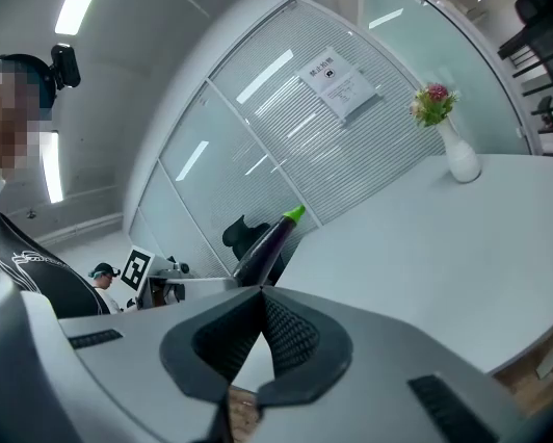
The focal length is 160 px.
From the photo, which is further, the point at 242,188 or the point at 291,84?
the point at 242,188

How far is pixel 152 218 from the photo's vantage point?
2.03 m

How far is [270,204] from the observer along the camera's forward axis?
1.27 m

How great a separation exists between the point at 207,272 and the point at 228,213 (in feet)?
3.06

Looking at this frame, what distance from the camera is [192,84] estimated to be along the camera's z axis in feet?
3.87

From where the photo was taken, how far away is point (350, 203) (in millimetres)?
1047

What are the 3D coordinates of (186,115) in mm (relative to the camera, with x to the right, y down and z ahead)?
(-939, -1111, 1304)

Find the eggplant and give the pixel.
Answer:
(270, 242)

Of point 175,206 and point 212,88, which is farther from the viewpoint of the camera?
point 175,206

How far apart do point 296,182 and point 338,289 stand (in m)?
0.86

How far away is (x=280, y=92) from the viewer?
0.97 metres

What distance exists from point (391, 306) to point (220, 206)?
1.46m

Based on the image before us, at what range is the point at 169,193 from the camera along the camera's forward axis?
1704 mm

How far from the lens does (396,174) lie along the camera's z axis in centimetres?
87.9

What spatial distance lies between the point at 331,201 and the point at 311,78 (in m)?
0.90

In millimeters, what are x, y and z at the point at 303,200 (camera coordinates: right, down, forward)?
(198, -158, 1157)

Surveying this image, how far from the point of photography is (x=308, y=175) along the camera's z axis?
43.19 inches

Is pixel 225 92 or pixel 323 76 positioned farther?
pixel 225 92
